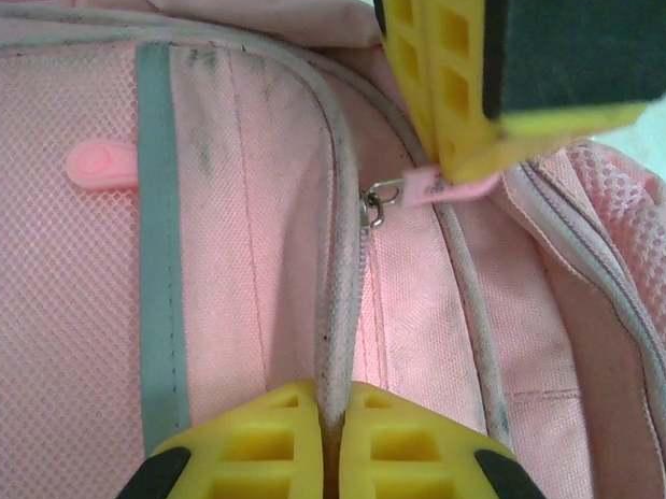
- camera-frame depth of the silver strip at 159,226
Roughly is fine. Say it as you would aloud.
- ten centimetres
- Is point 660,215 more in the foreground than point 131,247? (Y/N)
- N
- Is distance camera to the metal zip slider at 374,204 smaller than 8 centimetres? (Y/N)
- N
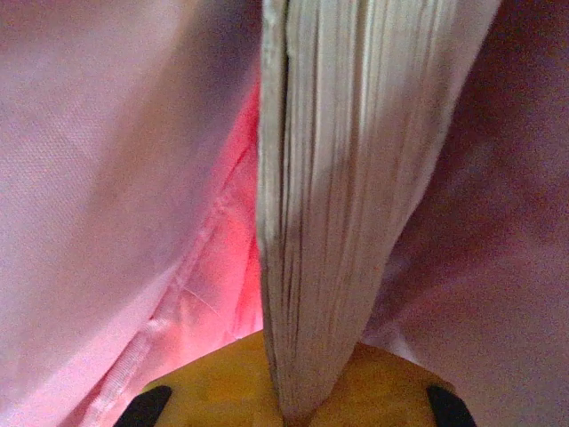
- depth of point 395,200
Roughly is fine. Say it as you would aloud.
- six centimetres
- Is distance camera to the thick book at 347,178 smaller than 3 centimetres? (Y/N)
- N
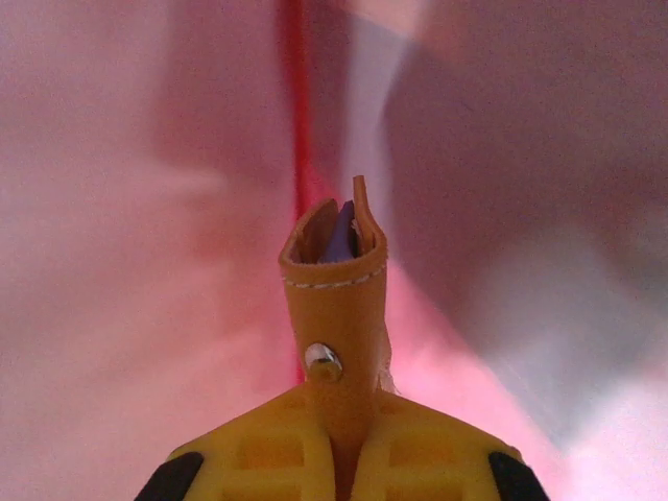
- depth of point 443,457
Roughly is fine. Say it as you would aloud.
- seven centimetres
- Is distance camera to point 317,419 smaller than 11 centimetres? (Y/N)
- Y
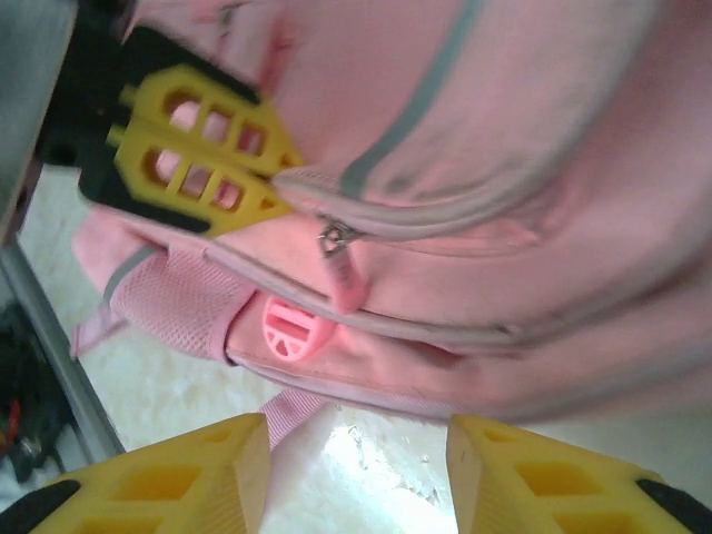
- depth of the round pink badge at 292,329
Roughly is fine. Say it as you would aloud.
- eighteen centimetres
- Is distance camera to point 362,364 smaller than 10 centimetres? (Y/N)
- N
